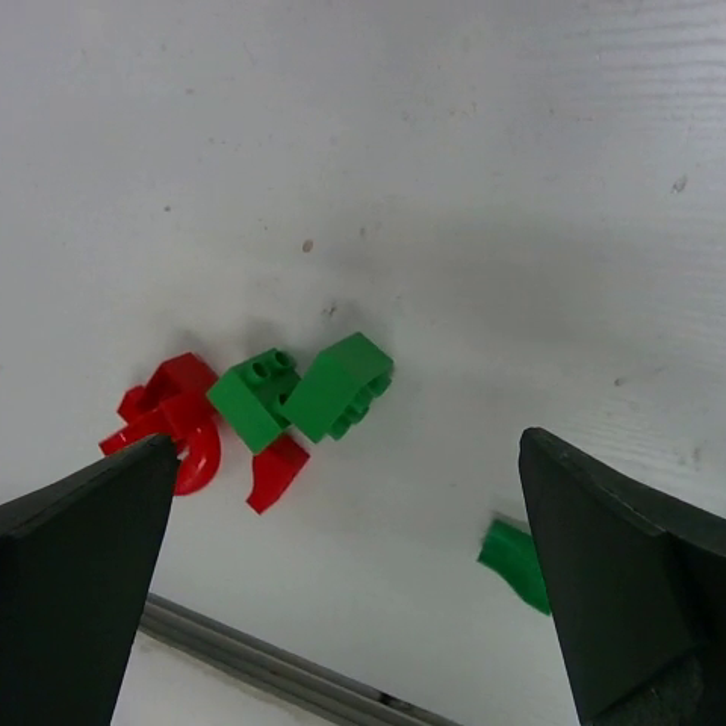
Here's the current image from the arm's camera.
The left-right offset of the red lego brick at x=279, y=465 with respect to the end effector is 3.2 cm to the left.
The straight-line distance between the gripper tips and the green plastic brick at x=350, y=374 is 6.2 cm.
